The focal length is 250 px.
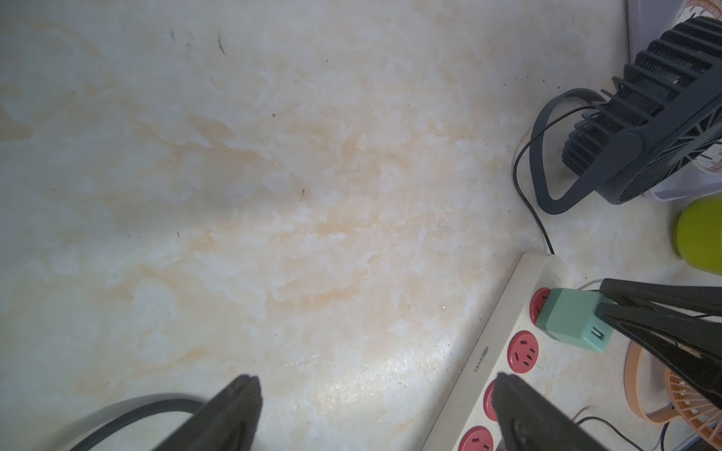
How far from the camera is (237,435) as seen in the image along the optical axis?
0.08 metres

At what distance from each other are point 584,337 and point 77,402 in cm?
34.9

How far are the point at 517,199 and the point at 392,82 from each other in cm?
16.4

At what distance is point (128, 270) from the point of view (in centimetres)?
15.9

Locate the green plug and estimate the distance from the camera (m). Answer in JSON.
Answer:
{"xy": [570, 323], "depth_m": 0.208}

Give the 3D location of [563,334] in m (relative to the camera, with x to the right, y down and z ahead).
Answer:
(0.163, 0.076, 0.210)

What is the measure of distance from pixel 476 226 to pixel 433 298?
3.05 inches

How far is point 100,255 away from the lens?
6.10 inches

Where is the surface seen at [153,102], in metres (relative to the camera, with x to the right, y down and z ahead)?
(-0.137, -0.080, 0.162)

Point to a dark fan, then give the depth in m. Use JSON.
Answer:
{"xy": [643, 117], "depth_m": 0.184}

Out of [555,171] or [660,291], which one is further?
[555,171]

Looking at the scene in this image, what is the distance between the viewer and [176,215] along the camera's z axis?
0.548 feet

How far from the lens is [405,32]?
8.53 inches

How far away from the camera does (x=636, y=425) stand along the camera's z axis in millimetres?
335

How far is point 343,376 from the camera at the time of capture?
20.5cm

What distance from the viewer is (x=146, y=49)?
0.16 m

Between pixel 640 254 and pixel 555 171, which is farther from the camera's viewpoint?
pixel 640 254

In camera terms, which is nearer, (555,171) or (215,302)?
(215,302)

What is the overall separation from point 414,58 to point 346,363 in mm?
248
